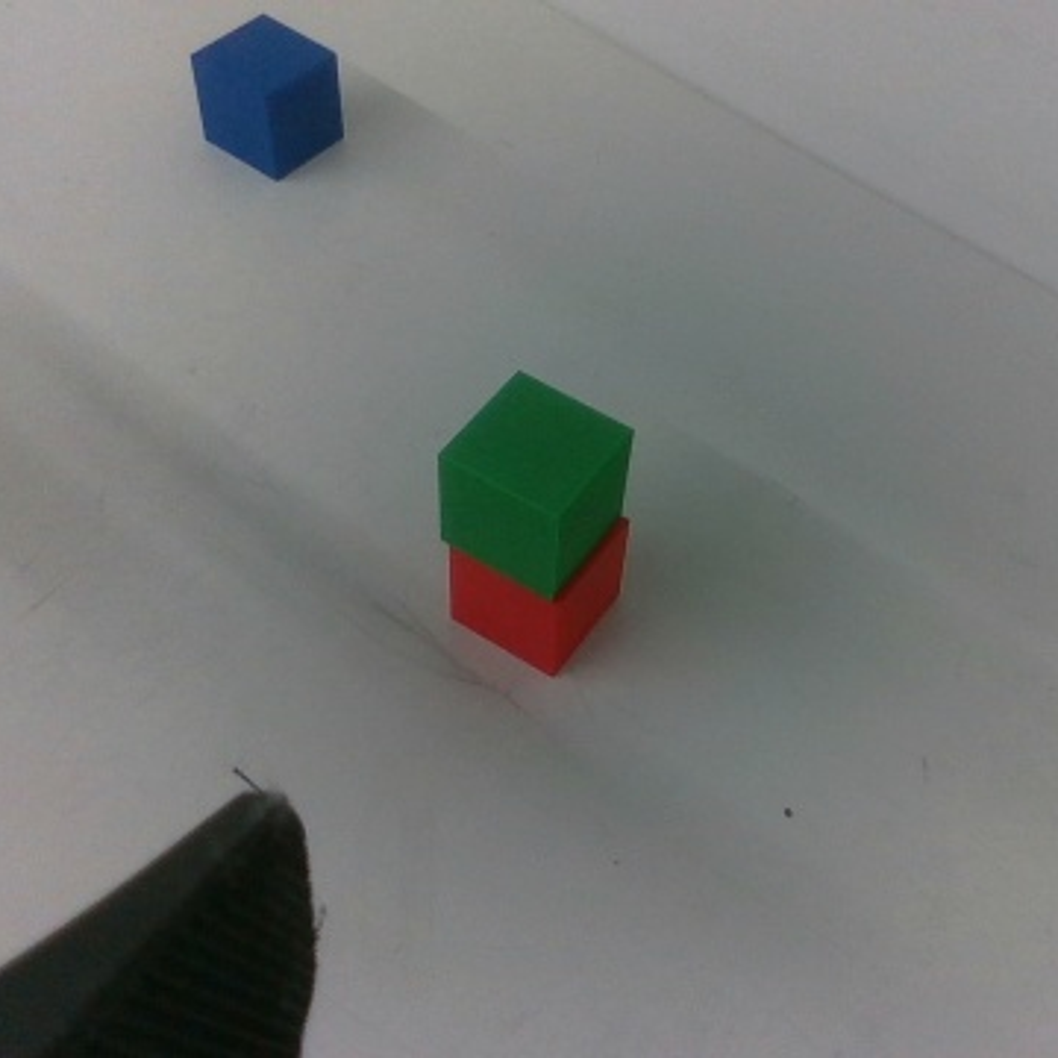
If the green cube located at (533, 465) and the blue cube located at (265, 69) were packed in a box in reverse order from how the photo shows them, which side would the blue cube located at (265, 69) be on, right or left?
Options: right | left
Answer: right
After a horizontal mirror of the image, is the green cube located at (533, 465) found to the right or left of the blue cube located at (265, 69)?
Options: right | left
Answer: left
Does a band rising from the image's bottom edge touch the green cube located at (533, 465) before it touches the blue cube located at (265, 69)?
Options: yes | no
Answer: yes
